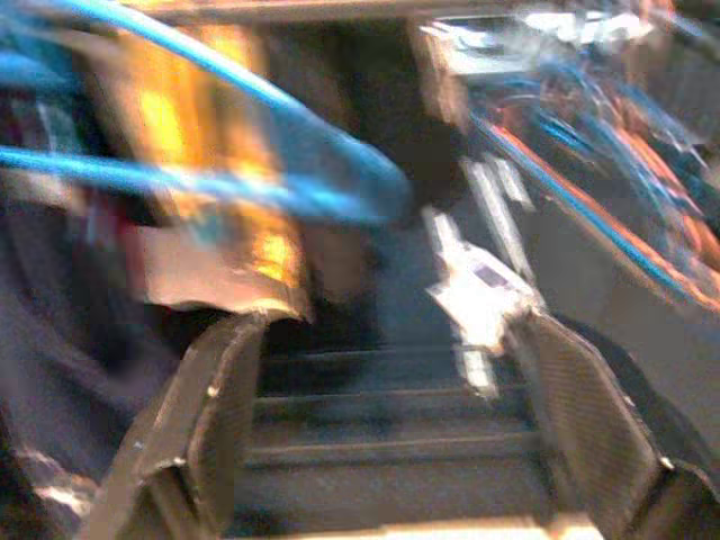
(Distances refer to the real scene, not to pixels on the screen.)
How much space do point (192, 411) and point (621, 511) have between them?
2.76 inches

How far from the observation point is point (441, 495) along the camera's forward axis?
0.882m

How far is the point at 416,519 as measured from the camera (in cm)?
86.1

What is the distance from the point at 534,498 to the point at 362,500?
0.336 meters

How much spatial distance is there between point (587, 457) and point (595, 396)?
11 millimetres

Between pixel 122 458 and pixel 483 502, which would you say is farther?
pixel 483 502

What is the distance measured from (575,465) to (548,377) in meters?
0.021

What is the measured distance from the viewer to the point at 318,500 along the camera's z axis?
0.902 m

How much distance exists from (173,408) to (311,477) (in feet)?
3.140

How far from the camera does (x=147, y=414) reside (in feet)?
0.243

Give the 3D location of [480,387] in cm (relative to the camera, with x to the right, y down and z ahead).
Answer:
(27.6, 28.8, 100.8)

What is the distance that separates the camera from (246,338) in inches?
3.53

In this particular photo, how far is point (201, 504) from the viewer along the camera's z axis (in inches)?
2.70

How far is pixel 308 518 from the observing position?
34.60 inches

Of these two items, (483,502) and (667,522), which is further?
(483,502)

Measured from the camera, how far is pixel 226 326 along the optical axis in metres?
0.093

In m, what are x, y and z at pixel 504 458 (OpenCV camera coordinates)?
(0.300, 0.407, 0.913)

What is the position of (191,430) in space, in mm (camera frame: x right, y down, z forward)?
(-25, 26, 68)

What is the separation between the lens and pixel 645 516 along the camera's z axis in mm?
68

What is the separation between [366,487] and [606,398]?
934 mm
